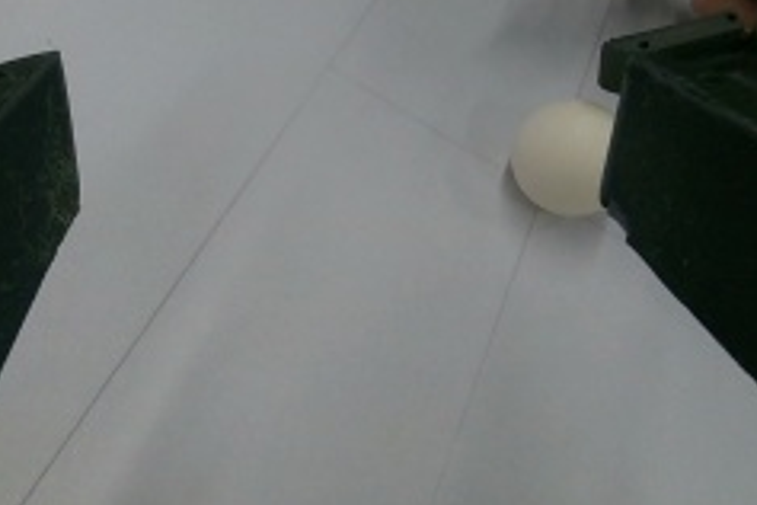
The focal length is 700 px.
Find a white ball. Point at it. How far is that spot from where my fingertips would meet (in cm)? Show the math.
Where the fingertips would meet: at (327, 123), depth ≈ 10.8 cm
White ball: at (557, 161), depth ≈ 22.9 cm
Ahead = object depth − fingertip depth = 22.9 − 10.8 = 12.1 cm
Right of the fingertips ≈ 8.1 cm
Down from the fingertips ≈ 0.7 cm
Total distance = √(ahead² + right² + down²) = √(12.1² + 8.1² + 0.7²) = 14.6 cm
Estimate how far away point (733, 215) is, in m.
0.082
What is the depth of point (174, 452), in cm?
17.9
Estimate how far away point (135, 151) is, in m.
0.224
